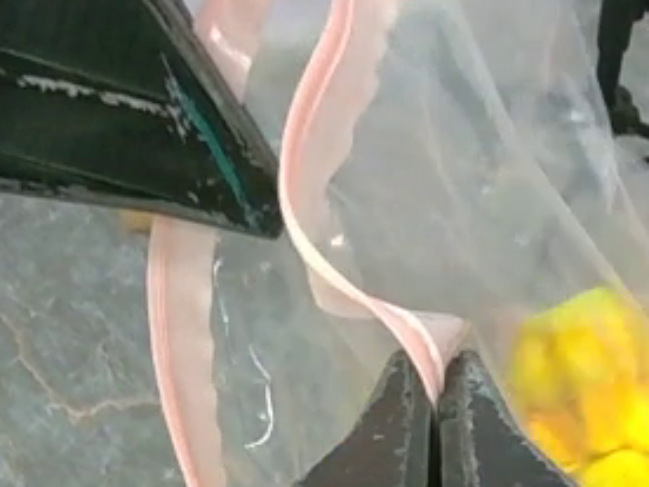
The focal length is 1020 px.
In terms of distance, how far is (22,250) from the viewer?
649mm

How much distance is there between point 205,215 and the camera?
0.765ft

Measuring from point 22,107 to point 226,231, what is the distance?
0.172 ft

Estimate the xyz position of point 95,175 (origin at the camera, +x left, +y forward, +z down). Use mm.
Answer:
(49, 230, -15)

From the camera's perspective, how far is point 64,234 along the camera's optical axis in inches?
25.71

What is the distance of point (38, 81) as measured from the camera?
218mm

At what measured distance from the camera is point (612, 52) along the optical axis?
546 millimetres

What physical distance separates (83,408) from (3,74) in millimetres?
378

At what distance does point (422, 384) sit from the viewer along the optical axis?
0.416ft

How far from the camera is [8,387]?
0.583 metres

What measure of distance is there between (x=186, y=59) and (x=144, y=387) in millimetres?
380

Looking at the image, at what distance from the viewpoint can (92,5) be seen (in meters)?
0.215

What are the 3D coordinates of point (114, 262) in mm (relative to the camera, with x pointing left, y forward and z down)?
(125, 636, 12)

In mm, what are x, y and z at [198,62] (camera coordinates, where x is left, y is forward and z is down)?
(26, 220, -38)

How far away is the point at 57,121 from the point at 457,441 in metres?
0.146

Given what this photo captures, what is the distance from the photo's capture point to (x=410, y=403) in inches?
4.60

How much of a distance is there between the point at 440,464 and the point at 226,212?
0.140m
